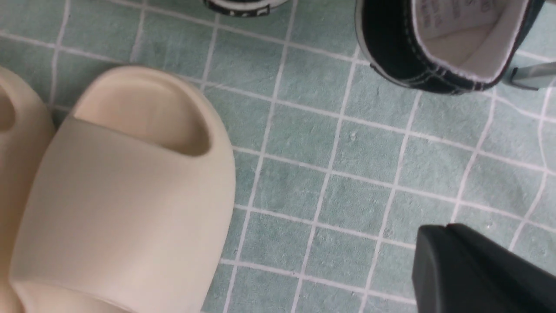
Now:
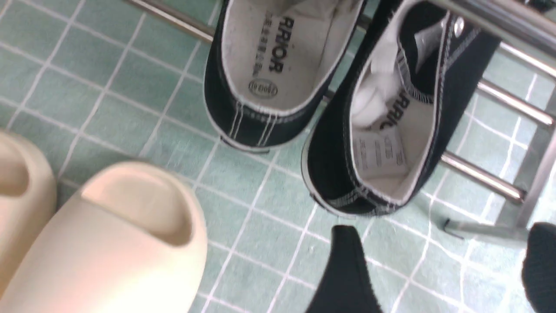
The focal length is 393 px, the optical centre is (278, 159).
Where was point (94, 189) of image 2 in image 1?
[88, 108]
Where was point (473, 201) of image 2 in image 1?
[545, 39]
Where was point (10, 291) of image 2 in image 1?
[19, 233]
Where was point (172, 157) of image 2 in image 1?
[167, 56]
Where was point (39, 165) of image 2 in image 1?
[22, 93]
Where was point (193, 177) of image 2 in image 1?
[198, 75]
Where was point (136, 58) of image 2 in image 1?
out of view
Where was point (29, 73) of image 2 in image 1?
out of view
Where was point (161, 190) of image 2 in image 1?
[164, 96]
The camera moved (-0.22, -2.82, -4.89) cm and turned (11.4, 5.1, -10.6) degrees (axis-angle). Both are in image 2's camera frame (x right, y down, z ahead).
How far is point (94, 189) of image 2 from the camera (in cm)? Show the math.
Same point in image 1: (88, 108)
Lens distortion: small
Without the rotation = (88, 108) rotated by (-11.4, -5.1, 10.6) degrees = (52, 147)
Parallax in x = 52 - 94 = -42 px
Pixels from centre = 52 - 278 = -226 px
Depth = (focal length × move right - pixels from centre × move ahead) / parallax = (393 × (-0.22) - (-226) × (-4.89)) / (-42) = (-86.46 - 1105.14) / (-42) = -1191.6 / (-42) = 28.4 cm
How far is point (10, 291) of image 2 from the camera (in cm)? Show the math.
Same point in image 1: (19, 233)
Lens distortion: small
Without the rotation = (19, 233) rotated by (-11.4, -5.1, 10.6) degrees = (-67, 266)
Parallax in x = -67 - 10 = -77 px
Pixels from centre = -67 - 278 = -345 px
Depth = (focal length × move right - pixels from centre × move ahead) / parallax = (393 × (-0.22) - (-345) × (-4.89)) / (-77) = (-86.46 - 1687.05) / (-77) = -1773.51 / (-77) = 23.0 cm
